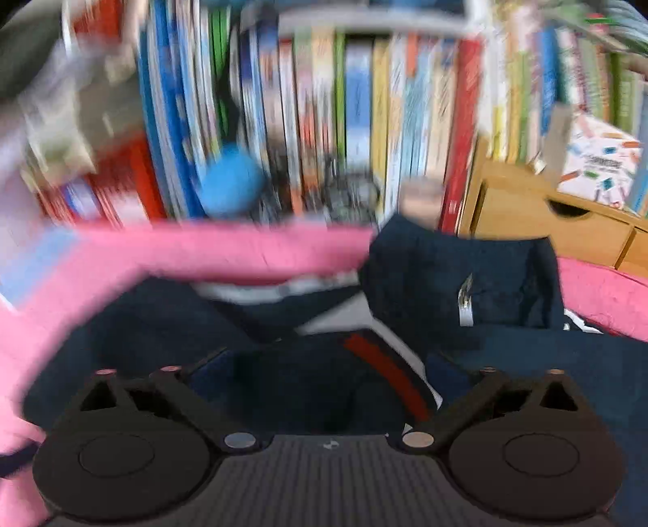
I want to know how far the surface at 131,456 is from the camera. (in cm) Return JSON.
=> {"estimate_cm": 4.4}
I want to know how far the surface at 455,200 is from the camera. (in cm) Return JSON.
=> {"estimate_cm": 28.6}
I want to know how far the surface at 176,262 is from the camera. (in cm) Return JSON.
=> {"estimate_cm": 30.0}
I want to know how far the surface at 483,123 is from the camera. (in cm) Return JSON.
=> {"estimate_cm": 27.8}
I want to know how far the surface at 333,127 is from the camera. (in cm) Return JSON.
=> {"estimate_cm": 29.0}
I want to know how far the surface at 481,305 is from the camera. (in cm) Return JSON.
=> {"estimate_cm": 21.2}
